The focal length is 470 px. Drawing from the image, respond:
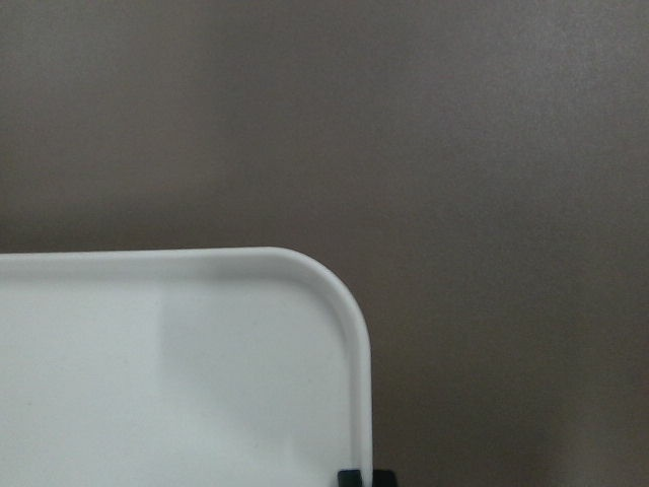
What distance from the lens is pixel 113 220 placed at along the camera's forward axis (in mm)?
243

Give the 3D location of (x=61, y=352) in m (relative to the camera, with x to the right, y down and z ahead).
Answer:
(-0.106, 0.045, 0.188)

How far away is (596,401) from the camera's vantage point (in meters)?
0.191

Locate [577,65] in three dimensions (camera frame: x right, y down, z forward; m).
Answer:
(0.110, -0.077, 0.204)

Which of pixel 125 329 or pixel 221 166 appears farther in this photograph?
pixel 221 166

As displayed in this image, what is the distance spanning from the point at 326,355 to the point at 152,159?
0.138m

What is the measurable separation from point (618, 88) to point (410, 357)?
14.6cm

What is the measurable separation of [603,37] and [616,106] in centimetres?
3.1

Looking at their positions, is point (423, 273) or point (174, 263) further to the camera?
point (423, 273)

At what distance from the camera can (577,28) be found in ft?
0.674

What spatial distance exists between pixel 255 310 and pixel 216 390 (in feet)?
0.109

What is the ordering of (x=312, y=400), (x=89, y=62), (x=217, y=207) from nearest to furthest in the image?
(x=312, y=400) < (x=217, y=207) < (x=89, y=62)

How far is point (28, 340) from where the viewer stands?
0.626 feet

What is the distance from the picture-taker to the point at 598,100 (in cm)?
20.1

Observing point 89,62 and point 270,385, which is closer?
point 270,385

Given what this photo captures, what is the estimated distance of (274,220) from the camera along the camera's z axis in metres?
0.224

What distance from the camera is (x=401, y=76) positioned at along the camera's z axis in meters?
0.219

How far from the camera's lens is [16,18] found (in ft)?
0.875

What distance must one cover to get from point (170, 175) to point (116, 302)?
7.5cm

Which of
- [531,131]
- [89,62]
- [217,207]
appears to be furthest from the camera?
[89,62]

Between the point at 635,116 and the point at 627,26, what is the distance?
0.040 metres

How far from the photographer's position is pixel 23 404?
18.5 centimetres

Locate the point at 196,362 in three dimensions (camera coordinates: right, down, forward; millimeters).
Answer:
(-50, 47, 183)
